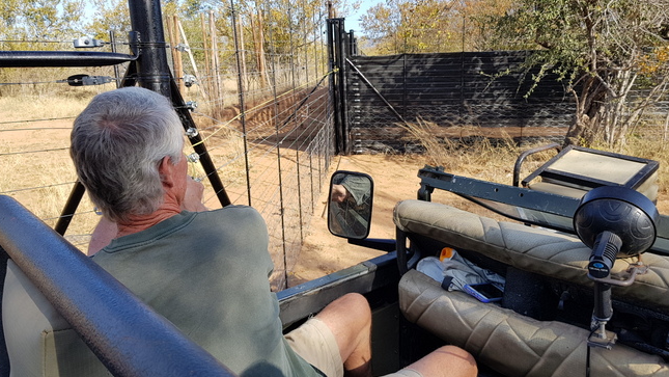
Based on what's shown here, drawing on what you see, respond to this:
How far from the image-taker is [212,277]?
1.25 m

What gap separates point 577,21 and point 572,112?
2350mm

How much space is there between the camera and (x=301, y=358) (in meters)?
1.73

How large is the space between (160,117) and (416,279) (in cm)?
124

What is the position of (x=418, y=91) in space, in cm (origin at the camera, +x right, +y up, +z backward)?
(179, 205, -1077)

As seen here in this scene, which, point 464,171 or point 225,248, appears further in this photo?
point 464,171

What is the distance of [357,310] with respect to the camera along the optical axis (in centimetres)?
211

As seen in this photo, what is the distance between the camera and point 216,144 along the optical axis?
1095 centimetres

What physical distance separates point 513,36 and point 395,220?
866 centimetres

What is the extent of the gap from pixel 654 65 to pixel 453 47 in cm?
1114

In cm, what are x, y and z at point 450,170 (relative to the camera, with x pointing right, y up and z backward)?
(221, 34, -963)

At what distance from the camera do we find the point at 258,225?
1.43 meters

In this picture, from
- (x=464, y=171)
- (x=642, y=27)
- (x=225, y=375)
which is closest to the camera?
(x=225, y=375)

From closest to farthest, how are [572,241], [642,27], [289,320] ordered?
1. [572,241]
2. [289,320]
3. [642,27]

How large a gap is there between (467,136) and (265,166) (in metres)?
4.27

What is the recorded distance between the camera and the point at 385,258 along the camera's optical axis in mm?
2406

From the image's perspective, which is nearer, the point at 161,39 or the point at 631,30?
the point at 161,39

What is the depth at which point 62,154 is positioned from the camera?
1081cm

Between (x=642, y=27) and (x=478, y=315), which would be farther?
(x=642, y=27)

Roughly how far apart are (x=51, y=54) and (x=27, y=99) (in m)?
18.5

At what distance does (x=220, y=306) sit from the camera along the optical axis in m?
1.26

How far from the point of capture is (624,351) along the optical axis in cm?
152

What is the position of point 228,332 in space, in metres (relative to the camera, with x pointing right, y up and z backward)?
(-0.26, -0.36, -1.27)
